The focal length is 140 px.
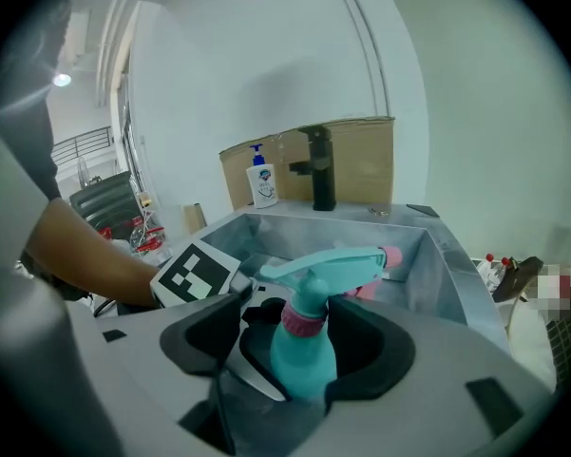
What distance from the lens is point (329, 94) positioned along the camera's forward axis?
28.4cm

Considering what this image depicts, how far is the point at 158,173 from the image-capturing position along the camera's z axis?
1050 millimetres

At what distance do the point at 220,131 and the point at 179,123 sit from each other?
1.386ft

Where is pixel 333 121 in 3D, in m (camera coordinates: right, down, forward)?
(0.121, -0.270, 0.300)

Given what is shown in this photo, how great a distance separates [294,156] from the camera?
1.290ft

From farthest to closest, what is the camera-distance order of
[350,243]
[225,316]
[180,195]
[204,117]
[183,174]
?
[180,195] > [183,174] > [204,117] > [350,243] > [225,316]

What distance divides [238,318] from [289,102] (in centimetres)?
50.4

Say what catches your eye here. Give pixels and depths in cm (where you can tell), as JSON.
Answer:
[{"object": "pink collar", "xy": [304, 320]}, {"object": "soap pump bottle", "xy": [259, 184], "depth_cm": 37.4}, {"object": "black faucet", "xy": [320, 178], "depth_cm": 28.5}]

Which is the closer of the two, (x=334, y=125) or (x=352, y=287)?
(x=352, y=287)

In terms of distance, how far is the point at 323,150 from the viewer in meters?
0.254

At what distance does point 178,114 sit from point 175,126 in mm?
89

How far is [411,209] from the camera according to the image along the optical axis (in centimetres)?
26.4

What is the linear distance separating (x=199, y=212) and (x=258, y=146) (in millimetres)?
740

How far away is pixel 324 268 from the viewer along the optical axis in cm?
7.8

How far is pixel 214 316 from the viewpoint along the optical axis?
0.062m

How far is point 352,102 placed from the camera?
0.881ft

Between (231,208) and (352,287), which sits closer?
(352,287)

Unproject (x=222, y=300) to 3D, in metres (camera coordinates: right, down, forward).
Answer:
(-0.036, 0.042, 0.074)
